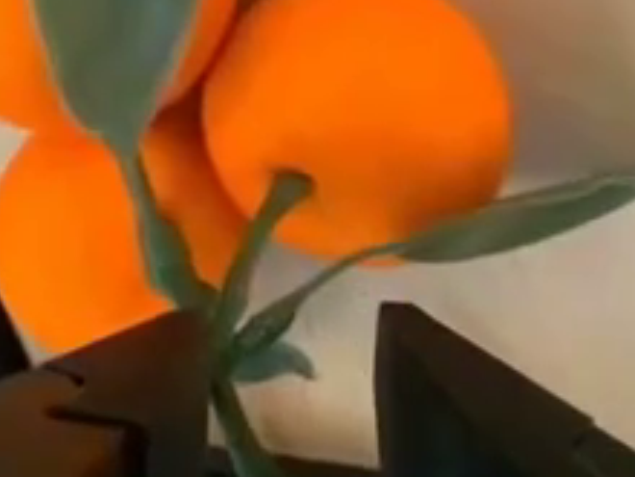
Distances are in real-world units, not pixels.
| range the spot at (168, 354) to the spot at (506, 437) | 0.031 m |
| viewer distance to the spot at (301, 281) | 0.159 m |
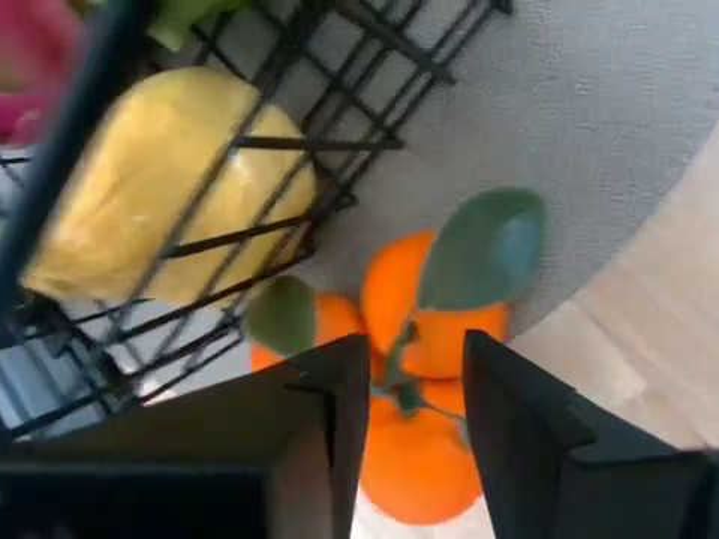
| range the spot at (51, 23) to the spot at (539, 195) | 0.161 m |
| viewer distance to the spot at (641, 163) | 0.130 m |
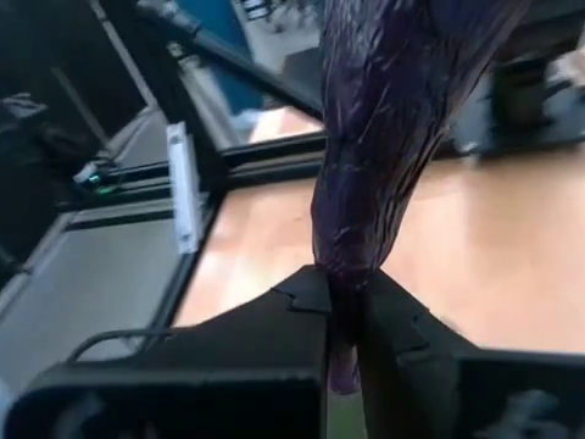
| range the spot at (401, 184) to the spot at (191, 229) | 0.406 m |
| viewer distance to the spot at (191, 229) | 0.463 m |
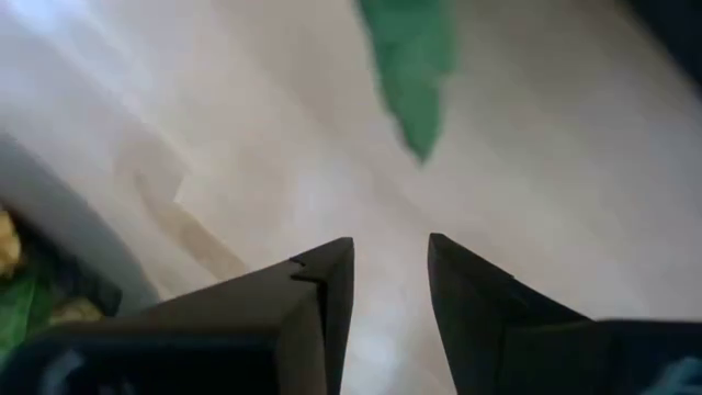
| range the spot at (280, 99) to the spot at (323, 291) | 0.102 m |
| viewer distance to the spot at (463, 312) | 0.080 m |
